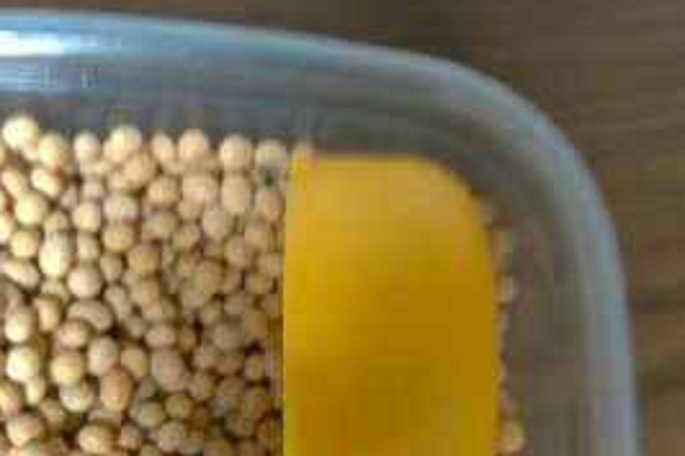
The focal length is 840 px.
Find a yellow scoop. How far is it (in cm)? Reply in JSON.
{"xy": [392, 305], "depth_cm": 11.3}
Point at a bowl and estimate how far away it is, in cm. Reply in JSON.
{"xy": [83, 68], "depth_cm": 15.1}
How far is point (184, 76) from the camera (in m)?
0.156
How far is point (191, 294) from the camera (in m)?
0.161
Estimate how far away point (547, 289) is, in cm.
15.8
